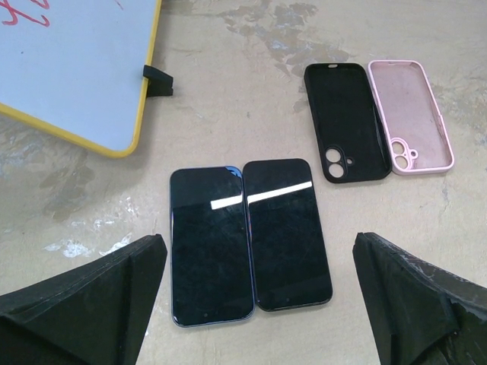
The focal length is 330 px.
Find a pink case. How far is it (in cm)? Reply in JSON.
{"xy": [409, 109], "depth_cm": 39.0}
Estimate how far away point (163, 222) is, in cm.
31.0
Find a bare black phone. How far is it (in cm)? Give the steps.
Pixel: (292, 277)
Edges: (279, 160), (295, 306)
Apparent span = √((295 - 279)² + (306 - 160)²) = 147 px
Actual span ≈ 14.3 cm
Depth = focal length · actual span / apparent span = 330 · 14.3 / 147 = 32.1 cm
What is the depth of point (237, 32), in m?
0.403
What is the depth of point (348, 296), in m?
0.308
